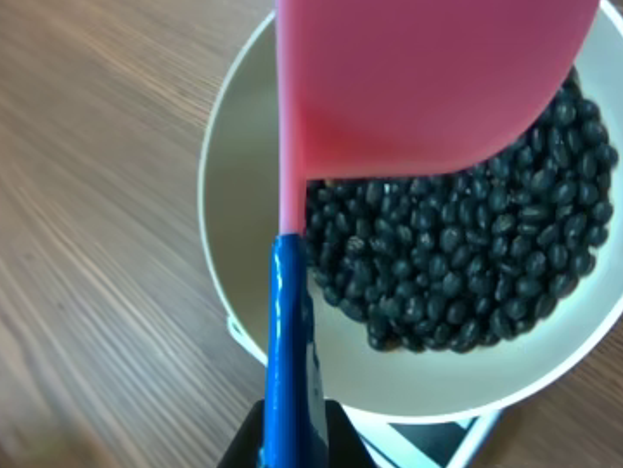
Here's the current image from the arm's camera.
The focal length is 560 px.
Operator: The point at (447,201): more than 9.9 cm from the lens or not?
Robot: yes
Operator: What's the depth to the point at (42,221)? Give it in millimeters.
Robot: It's roughly 465 mm from the lens.
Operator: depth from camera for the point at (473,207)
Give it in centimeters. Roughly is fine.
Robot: It's about 23 cm away.
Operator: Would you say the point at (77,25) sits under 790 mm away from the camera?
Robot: yes
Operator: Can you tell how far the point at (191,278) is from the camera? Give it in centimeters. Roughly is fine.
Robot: Close to 38 cm.
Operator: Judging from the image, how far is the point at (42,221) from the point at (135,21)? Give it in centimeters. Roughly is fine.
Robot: Approximately 18 cm.
